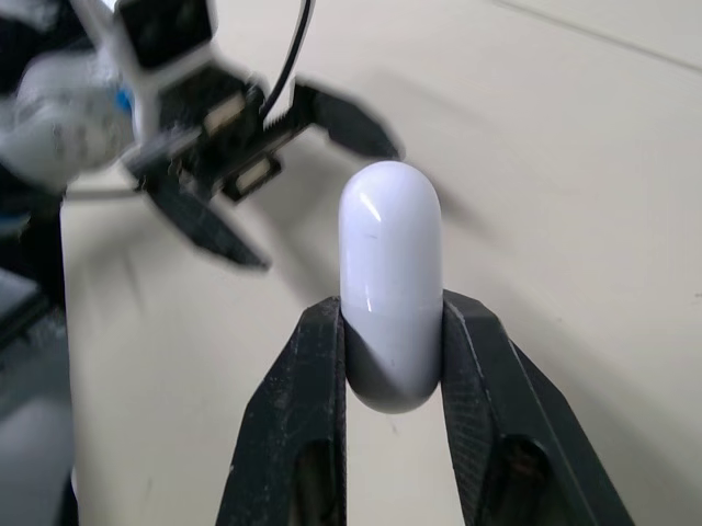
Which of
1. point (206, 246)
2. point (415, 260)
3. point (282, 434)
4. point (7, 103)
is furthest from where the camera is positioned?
point (7, 103)

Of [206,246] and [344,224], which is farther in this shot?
[206,246]

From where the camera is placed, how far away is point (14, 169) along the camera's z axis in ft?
0.902

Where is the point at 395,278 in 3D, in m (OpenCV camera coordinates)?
(0.008, 0.003, 0.080)

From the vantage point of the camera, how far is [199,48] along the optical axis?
199 mm

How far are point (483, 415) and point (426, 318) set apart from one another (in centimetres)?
2.2

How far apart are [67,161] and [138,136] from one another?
0.320ft

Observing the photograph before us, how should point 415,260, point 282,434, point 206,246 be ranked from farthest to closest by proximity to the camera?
point 206,246
point 415,260
point 282,434

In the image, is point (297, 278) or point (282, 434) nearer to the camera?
point (282, 434)

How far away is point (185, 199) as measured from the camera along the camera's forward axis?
20.1 cm

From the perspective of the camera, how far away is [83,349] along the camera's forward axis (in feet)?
1.085

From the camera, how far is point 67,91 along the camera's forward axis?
0.844 feet

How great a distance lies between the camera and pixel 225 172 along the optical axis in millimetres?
221

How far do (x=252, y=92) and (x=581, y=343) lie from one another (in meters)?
0.194

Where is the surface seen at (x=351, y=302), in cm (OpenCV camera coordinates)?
(0.0, 0.8, 8.4)

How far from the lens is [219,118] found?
0.690ft

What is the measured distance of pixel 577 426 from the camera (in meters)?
0.062

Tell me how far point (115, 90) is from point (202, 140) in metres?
0.098

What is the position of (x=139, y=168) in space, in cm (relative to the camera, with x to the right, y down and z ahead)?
(-10.2, -4.4, 20.2)

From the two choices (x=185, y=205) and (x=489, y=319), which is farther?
(x=185, y=205)

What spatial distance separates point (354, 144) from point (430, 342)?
0.158m

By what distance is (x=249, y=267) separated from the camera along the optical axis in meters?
0.181
